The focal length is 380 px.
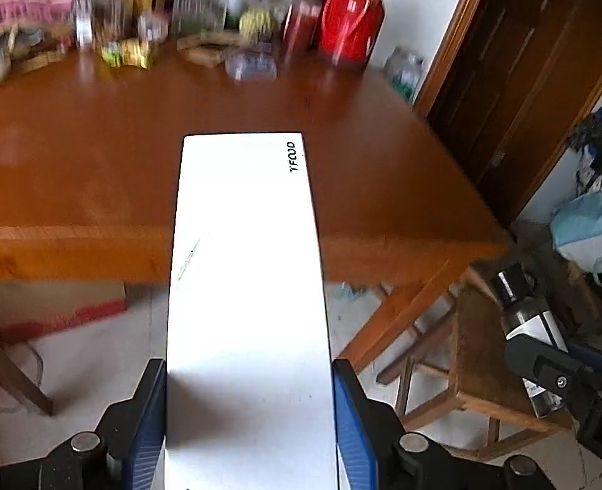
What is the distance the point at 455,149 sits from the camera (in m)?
1.94

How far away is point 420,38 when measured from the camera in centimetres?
95.6

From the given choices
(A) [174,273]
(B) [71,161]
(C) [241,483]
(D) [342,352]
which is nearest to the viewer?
(C) [241,483]

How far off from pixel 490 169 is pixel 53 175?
191.6 centimetres

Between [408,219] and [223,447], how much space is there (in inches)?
12.83

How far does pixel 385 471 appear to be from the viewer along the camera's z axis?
6.8 cm

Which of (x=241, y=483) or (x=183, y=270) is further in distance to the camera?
(x=183, y=270)

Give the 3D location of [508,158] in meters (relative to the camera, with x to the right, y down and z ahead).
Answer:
(1.019, -0.430, 1.645)

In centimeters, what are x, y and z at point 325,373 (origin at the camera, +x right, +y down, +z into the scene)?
(0.8, 3.7, 10.8)

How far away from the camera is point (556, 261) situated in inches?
54.98

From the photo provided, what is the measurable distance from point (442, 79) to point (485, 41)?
0.86 meters

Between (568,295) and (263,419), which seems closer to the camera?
(263,419)

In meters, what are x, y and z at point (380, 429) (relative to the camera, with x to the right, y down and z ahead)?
(0.020, 0.043, 0.082)

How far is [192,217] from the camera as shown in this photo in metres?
0.13

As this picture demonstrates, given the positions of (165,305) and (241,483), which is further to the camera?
(165,305)

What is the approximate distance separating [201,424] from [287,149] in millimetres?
105

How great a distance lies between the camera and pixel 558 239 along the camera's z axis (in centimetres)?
123.9

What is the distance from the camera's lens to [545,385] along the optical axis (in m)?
0.13

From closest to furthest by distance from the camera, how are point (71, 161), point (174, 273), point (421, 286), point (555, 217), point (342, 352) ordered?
point (174, 273), point (71, 161), point (421, 286), point (342, 352), point (555, 217)

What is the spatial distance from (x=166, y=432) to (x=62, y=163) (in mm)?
317

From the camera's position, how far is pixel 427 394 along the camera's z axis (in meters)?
1.07

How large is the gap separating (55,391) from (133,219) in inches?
30.37

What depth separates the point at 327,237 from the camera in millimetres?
334
